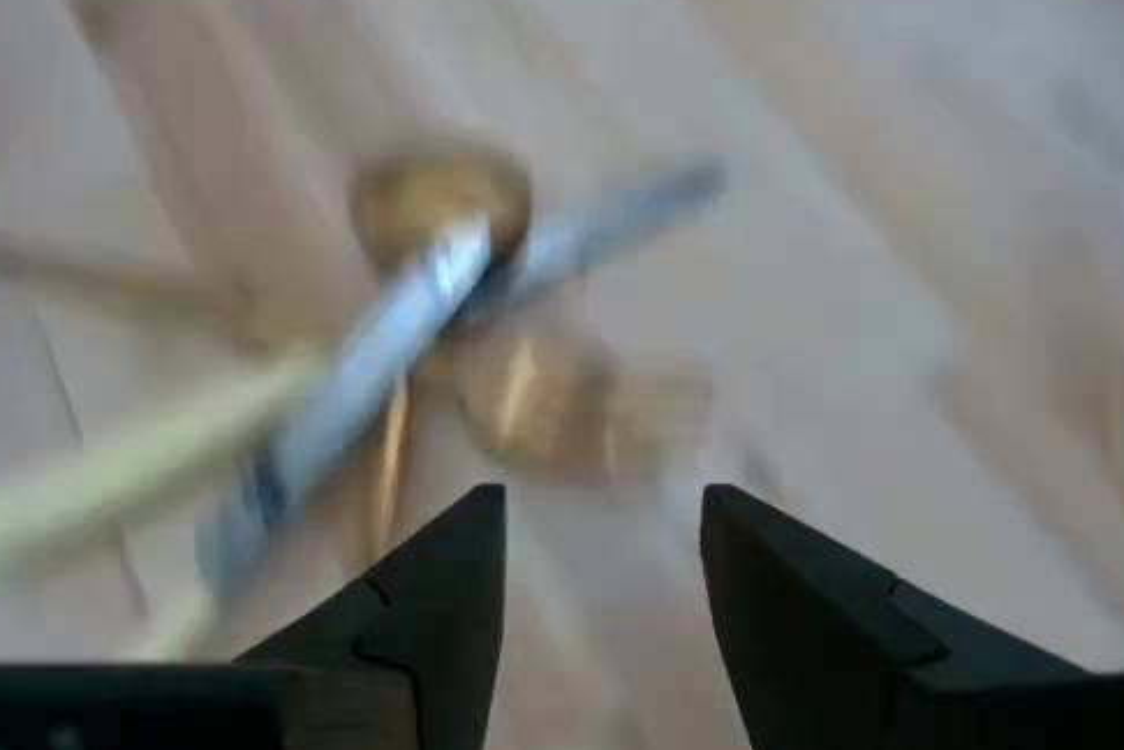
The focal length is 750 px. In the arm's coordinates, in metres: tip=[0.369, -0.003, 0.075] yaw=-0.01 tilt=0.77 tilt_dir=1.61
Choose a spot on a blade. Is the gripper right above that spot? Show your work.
Blade: at (396, 329)
Where the gripper would land: (595, 590)
Offset right in the picture ≈ -0.047 m
Offset up in the picture ≈ 0.059 m
Picture right, in the arm's axes = (cos(yaw), sin(yaw)) = (cos(-0.01), sin(-0.01)) = (1.000, -0.010)
Picture up, in the arm's axes = (-sin(yaw), cos(yaw)) = (0.010, 1.000)
Move = offset right · picture right + offset up · picture up = -0.047 · (1.000, -0.010) + 0.059 · (0.010, 1.000) = (-0.046, 0.059) m
Target = tip + move = (0.369, -0.003) + (-0.046, 0.059) = (0.323, 0.056) m
Distance to move = √((-0.046)² + 0.059²) = 0.075 m
Lined up (within 0.02 m)? 0.075 ≥ 0.02, so no
